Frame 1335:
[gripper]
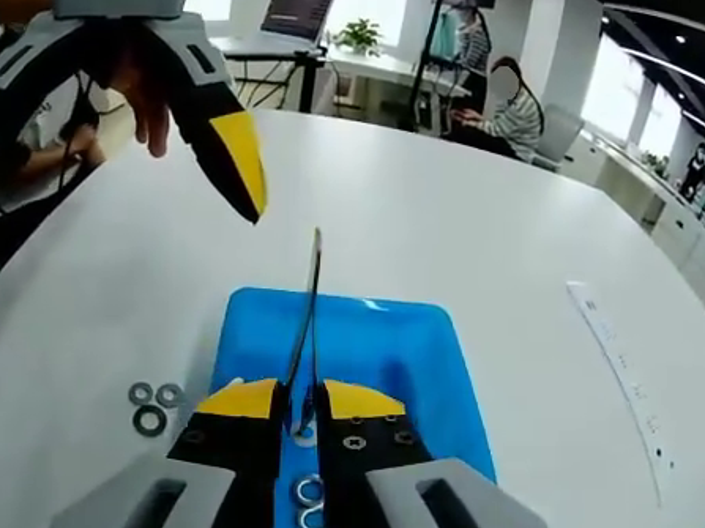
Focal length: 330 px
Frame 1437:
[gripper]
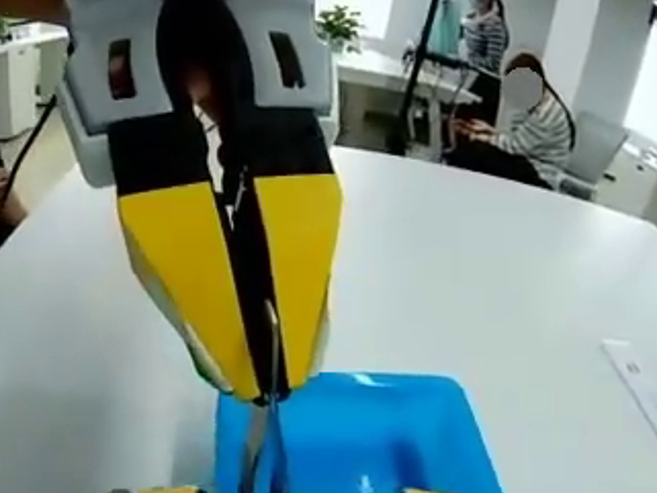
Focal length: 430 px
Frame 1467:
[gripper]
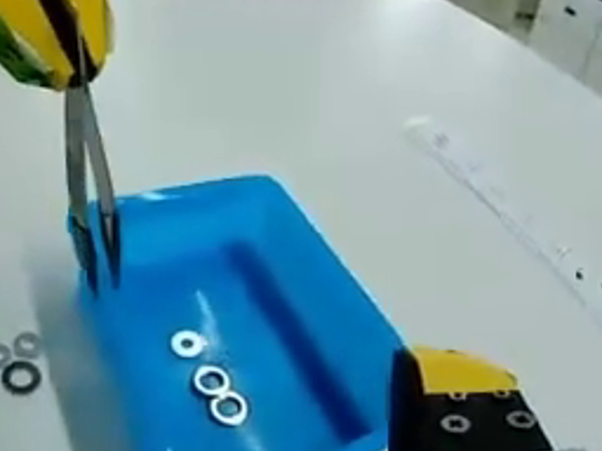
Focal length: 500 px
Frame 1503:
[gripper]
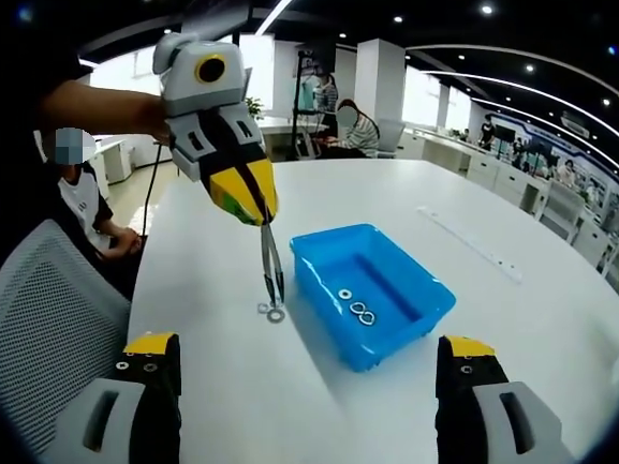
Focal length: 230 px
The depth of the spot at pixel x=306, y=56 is one hundred fifty-three centimetres.
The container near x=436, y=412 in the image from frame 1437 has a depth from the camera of twenty-one centimetres.
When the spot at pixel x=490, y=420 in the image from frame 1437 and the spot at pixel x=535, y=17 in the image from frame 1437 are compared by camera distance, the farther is the spot at pixel x=535, y=17 in the image from frame 1437.
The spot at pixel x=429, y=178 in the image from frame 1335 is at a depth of forty-eight centimetres.
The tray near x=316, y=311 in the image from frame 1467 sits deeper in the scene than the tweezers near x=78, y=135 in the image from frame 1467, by fourteen centimetres.
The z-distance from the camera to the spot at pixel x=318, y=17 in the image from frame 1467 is seventy-one centimetres.
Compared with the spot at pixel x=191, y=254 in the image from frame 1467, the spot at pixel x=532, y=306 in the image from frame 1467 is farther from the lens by six centimetres.
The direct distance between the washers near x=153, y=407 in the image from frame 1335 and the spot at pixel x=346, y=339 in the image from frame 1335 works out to twelve centimetres.
